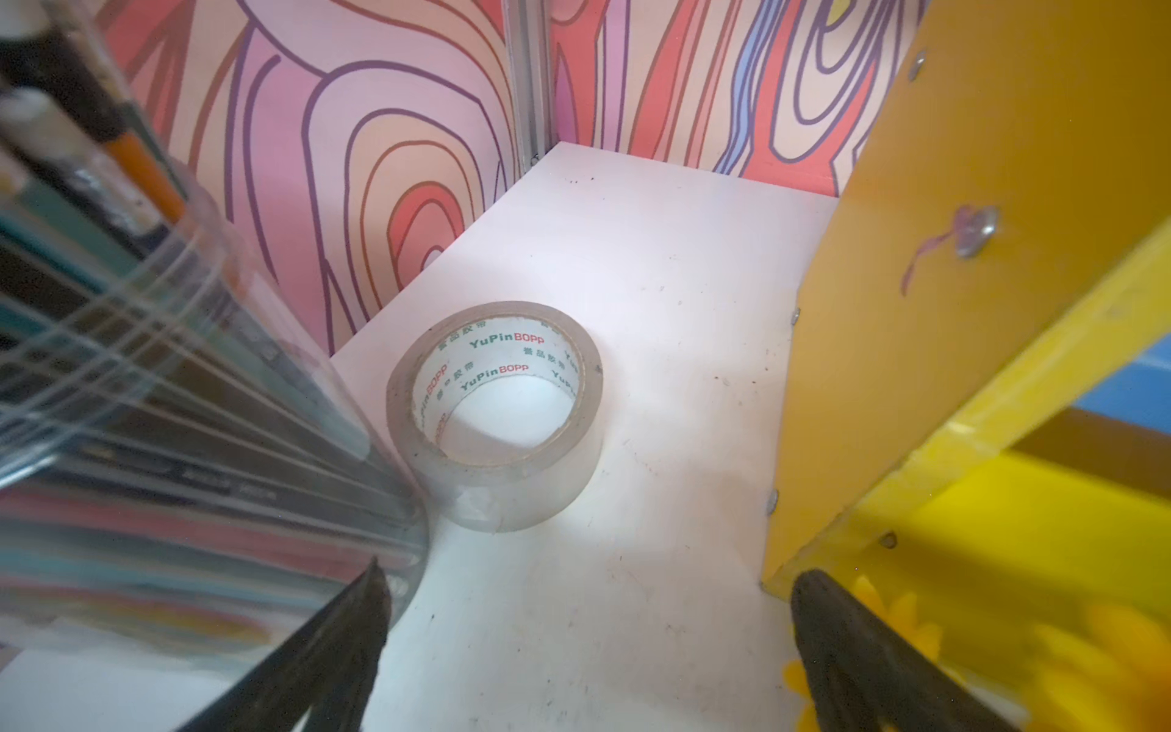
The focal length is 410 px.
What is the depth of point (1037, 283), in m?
0.069
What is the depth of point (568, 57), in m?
0.420
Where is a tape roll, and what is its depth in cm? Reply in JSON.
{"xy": [494, 341], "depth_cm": 22.2}
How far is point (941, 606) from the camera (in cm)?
16.3
